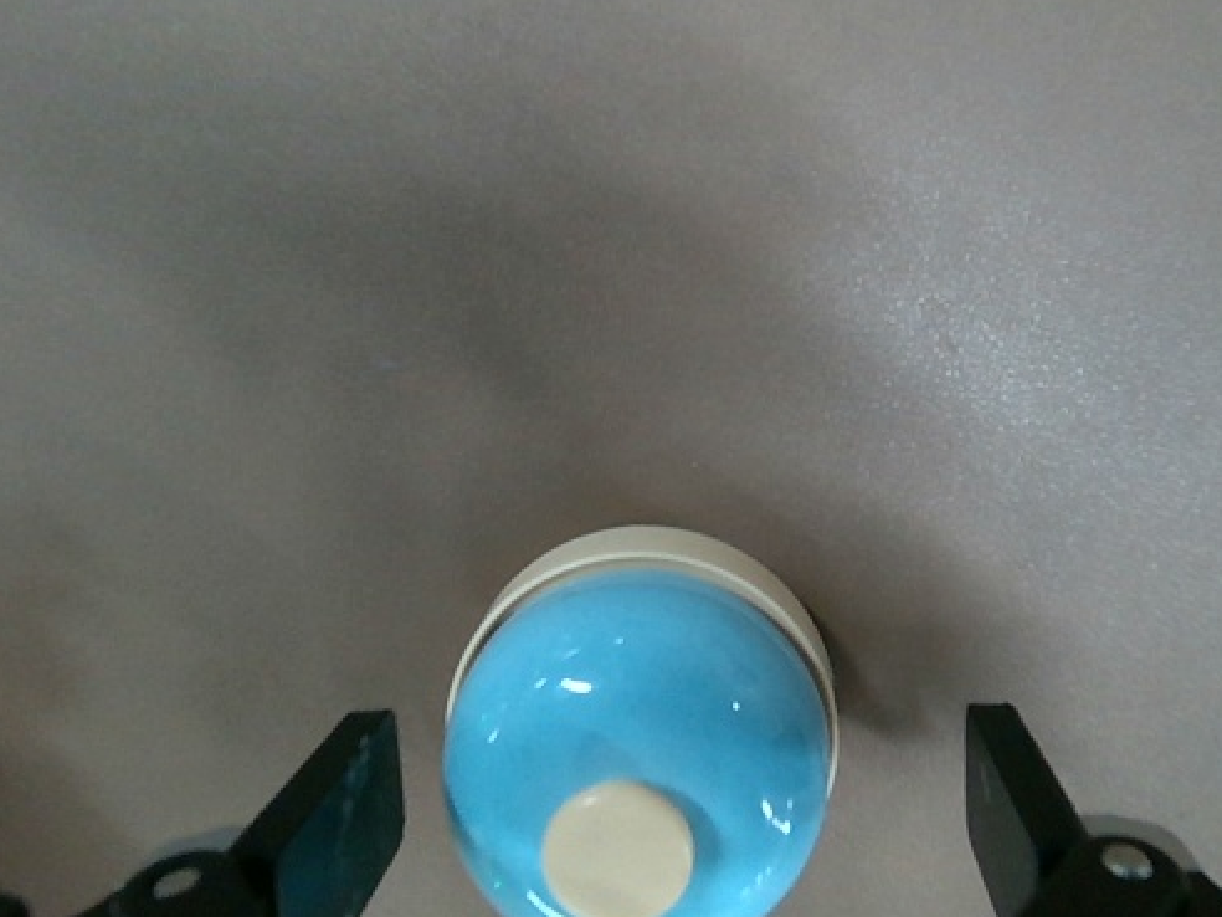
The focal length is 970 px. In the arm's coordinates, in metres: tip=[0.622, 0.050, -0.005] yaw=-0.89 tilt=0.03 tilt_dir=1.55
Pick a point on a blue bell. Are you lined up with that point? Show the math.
Blue bell: pixel (642, 769)
Where the gripper would land: (682, 724)
Offset right in the image: about -0.002 m
Offset up in the image: about 0.010 m (measured parallel to the ground, though from here the point appears below the landing spot)
Image right, in the arm's axes = (cos(yaw), sin(yaw)) = (cos(-0.89), sin(-0.89)) = (0.629, -0.777)
Image up, in the arm's axes = (-sin(yaw), cos(yaw)) = (0.777, 0.629)
Move = offset right * image right + offset up * image up = -0.002 * (0.629, -0.777) + 0.010 * (0.777, 0.629) = (0.007, 0.008) m
Target = tip + move = (0.622, 0.050) + (0.007, 0.008) = (0.629, 0.058) m
Distance to move = sqrt(0.007^2 + 0.008^2) = 0.011 m
Lined up (within 0.02 m)? 0.011 < 0.02, so yes
